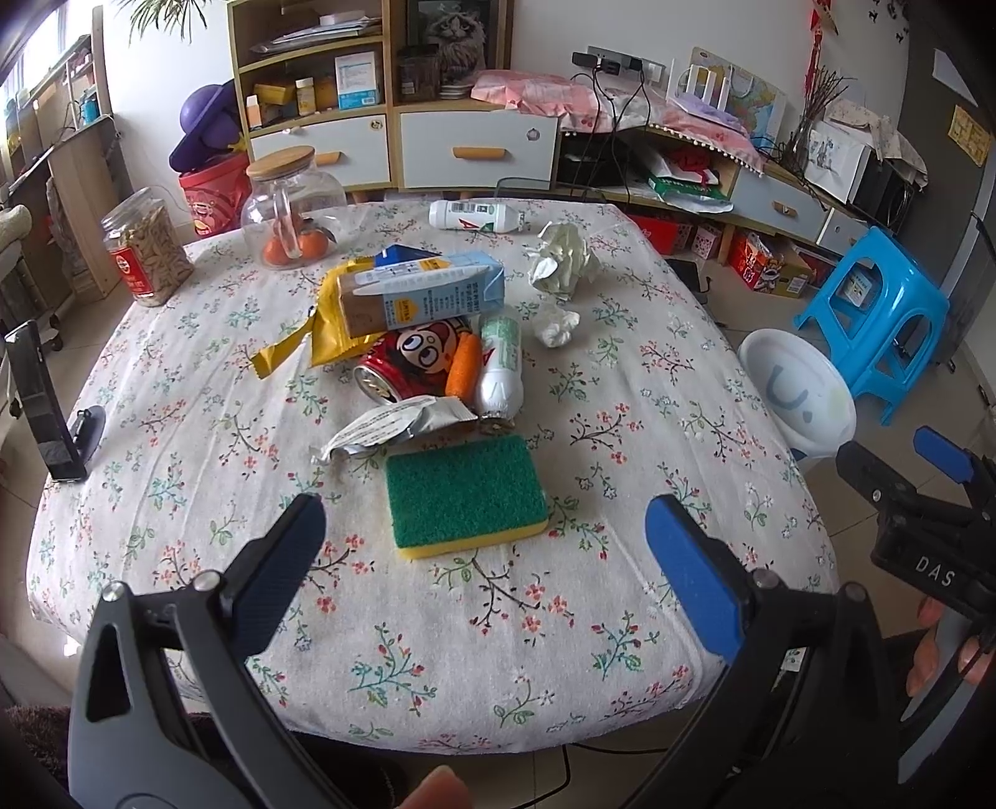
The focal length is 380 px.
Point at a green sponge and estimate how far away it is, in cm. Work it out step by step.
Pixel: (468, 495)
Edges: (390, 509), (539, 483)
Span in pixels = √((539 - 390)² + (509 - 483)²) = 151 px
True span ≈ 8.6 cm
Depth = focal length · true span / span in pixels = 380 · 8.6 / 151 = 21.6 cm
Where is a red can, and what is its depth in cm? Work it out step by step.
Pixel: (406, 363)
Edges: (354, 376), (453, 355)
Span in pixels = √((453 - 354)² + (376 - 355)²) = 101 px
True span ≈ 7.4 cm
Depth = focal length · true span / span in pixels = 380 · 7.4 / 101 = 27.8 cm
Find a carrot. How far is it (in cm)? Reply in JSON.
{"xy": [461, 383], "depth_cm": 25.4}
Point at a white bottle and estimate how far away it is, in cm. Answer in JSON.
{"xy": [472, 215], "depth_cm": 42.9}
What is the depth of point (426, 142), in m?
0.75
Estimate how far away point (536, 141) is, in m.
0.76
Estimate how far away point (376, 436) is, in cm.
20.3
